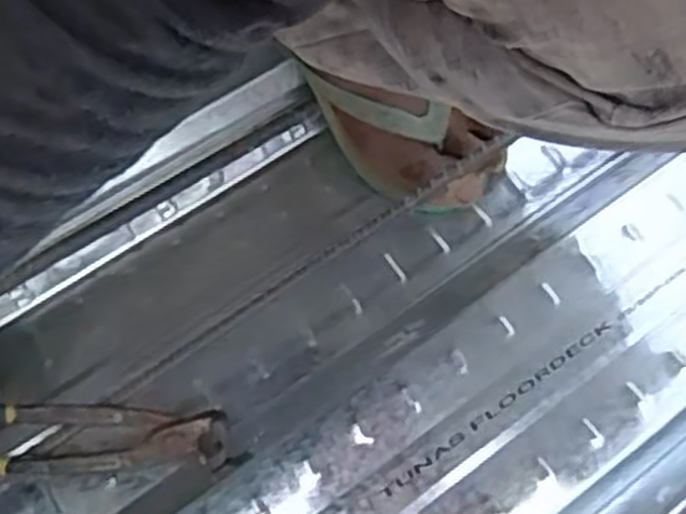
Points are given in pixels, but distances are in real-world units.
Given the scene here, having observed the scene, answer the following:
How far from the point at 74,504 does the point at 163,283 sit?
0.143 metres

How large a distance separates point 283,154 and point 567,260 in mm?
214

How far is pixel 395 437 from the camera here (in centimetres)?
50.3

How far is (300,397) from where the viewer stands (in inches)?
22.30

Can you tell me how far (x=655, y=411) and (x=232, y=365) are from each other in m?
0.256

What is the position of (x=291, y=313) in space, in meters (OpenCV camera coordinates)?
(-0.031, 0.035, 0.591)

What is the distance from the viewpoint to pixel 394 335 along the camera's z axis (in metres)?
0.576

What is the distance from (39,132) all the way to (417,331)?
0.367 meters

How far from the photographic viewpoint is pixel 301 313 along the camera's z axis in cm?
59.0

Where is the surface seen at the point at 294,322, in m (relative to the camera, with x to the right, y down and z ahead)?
(-0.029, 0.041, 0.587)

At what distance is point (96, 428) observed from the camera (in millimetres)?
522

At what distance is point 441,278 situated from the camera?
0.588 meters

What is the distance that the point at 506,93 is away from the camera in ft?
0.946

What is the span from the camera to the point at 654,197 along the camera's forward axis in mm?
540

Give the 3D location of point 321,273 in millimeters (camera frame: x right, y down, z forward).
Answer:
(-13, 10, 601)

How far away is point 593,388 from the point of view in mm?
500

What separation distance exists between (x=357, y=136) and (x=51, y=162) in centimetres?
36.5
